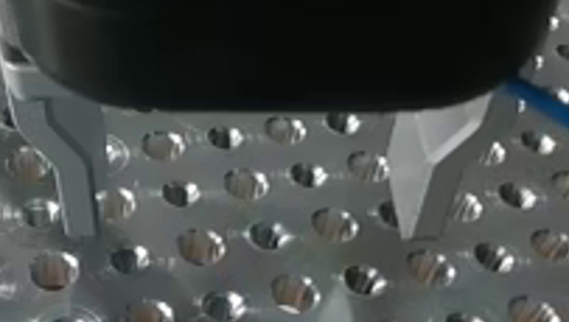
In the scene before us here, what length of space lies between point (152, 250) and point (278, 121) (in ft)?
0.156

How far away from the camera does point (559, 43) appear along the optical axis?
0.233m

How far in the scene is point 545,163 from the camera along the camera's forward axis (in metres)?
0.197

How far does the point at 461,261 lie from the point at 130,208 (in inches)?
2.60

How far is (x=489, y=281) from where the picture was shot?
0.170 m

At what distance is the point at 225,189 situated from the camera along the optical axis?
0.573 feet

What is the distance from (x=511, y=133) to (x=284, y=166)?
5.7 cm

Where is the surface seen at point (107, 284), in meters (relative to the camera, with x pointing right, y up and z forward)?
(-0.032, -0.023, 0.153)

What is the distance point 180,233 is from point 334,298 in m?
0.032

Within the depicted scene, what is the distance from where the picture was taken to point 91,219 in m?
0.155

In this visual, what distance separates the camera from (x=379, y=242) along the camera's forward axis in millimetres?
172

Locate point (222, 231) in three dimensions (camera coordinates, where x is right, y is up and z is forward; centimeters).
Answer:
(-1.2, -1.4, 16.7)

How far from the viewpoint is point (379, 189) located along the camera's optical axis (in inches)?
7.20

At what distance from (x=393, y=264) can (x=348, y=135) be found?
0.118 ft

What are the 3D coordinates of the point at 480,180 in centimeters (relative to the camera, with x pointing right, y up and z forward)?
(4.2, -0.4, 19.0)

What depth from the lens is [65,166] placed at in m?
0.143

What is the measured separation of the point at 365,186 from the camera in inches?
7.18

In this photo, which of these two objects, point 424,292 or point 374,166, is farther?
point 374,166

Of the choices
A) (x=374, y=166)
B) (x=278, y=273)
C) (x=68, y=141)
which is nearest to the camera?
(x=68, y=141)

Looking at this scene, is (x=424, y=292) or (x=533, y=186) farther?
(x=533, y=186)

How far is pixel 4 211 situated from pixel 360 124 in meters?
0.082

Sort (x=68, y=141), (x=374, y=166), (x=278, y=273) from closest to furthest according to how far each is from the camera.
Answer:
(x=68, y=141)
(x=278, y=273)
(x=374, y=166)

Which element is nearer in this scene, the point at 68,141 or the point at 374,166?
the point at 68,141
